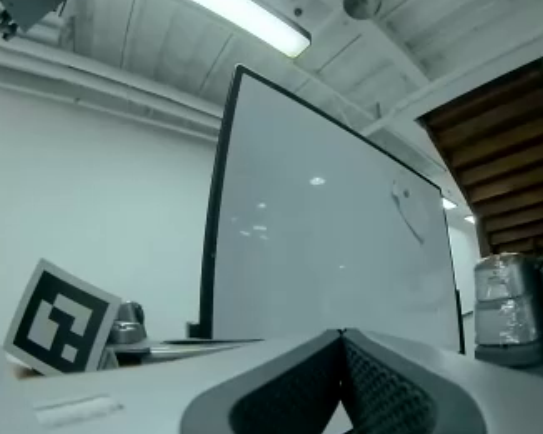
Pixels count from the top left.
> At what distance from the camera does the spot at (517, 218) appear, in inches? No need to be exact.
Approximately 77 inches.
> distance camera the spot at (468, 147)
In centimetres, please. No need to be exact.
Approximately 192 centimetres.
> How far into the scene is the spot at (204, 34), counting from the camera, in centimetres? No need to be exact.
Approximately 162 centimetres.
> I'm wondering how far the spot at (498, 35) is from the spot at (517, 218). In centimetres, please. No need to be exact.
Approximately 202 centimetres.
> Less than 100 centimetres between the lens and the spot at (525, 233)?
No.
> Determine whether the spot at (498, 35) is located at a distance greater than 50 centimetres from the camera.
Yes.
